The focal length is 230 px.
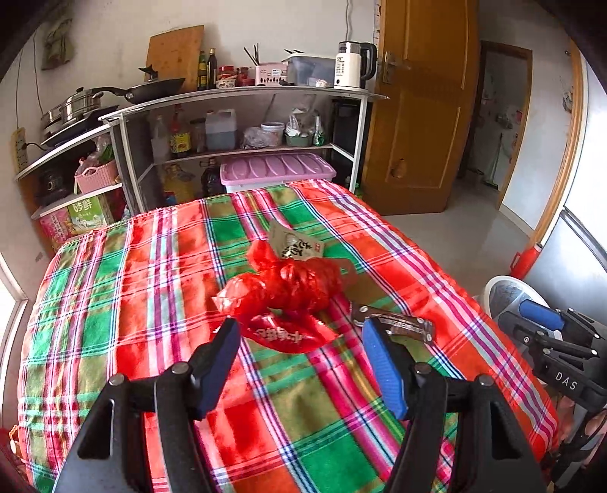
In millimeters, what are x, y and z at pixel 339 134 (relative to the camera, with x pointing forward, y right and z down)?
(1130, 211, -689)

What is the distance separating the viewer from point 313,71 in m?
0.824

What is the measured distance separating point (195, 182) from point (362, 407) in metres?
1.283

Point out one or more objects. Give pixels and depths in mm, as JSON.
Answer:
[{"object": "tan snack packet", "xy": [296, 245], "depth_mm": 268}, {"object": "wooden door", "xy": [425, 106], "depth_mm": 933}, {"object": "brown wrapper", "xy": [395, 326], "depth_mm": 200}, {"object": "crumpled red plastic bag", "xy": [288, 284], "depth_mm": 186}, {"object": "red wrapper", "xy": [285, 336], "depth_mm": 176}, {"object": "metal shelf rack", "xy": [243, 125], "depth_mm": 1094}]

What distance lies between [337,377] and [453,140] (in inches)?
62.40

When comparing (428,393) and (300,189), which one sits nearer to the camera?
(428,393)

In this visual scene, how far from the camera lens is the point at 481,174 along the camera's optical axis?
229.9 cm

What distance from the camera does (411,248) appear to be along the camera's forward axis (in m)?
0.299

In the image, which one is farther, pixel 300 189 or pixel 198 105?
pixel 198 105

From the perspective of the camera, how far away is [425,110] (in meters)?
0.948

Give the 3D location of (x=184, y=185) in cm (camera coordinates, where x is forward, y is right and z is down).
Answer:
(109.3, -62.2, -40.4)

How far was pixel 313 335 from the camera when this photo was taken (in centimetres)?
17.9

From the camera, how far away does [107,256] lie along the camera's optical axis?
25.1cm

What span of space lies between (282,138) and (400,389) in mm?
1248

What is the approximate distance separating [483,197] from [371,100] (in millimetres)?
2080

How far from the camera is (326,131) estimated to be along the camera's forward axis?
3.831ft

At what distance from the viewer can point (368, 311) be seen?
207 millimetres

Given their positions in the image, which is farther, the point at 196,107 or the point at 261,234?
the point at 196,107
